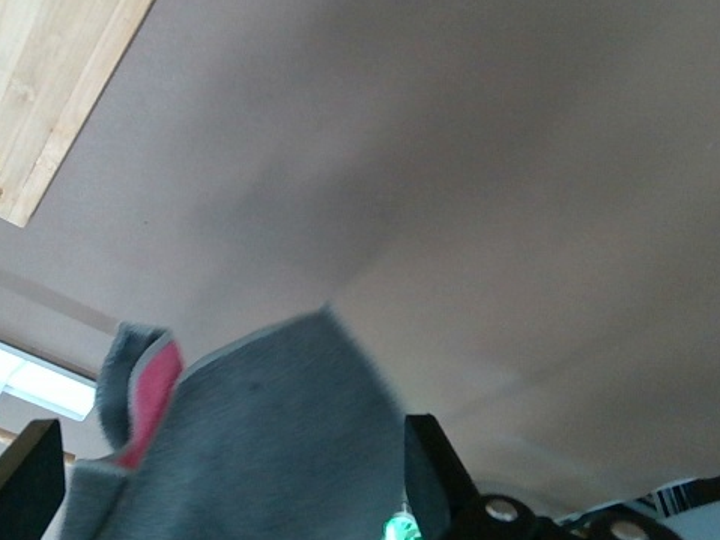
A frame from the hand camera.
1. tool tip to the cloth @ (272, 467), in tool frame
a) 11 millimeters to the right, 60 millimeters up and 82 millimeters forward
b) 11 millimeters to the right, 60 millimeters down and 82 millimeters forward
b
